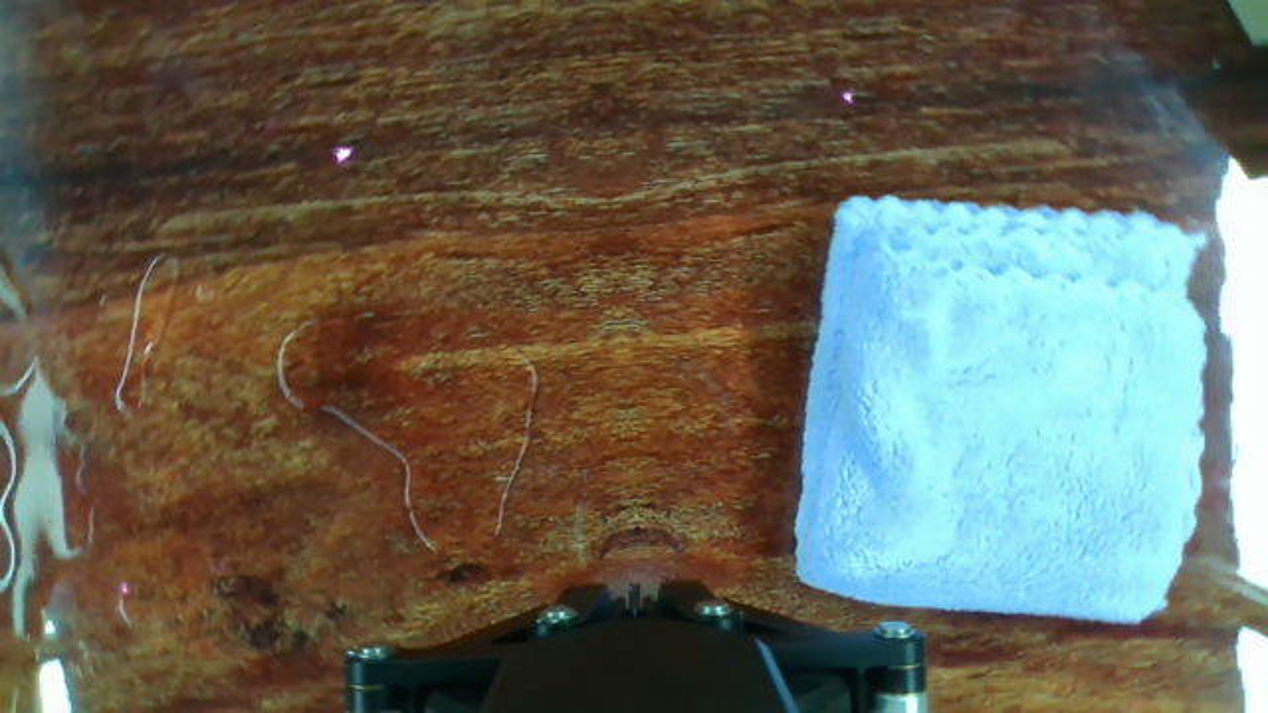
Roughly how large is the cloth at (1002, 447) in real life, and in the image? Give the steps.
Actual size ≈ 15.8 cm
Edge pixels: (990, 610), (1020, 211)
Size in pixels = √((1020 - 990)² + (610 - 211)²) = 400 px
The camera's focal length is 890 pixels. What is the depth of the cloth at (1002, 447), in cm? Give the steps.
Distance from the camera = focal length · actual size / size in pixels = 890 · 15.8 / 400 = 35.2 cm
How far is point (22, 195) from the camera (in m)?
0.378
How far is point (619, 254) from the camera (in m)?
0.376
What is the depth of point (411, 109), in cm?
37.4
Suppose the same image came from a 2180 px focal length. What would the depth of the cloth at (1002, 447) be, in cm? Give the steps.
Distance from the camera = focal length · actual size / size in pixels = 2180 · 15.8 / 400 = 86.1 cm
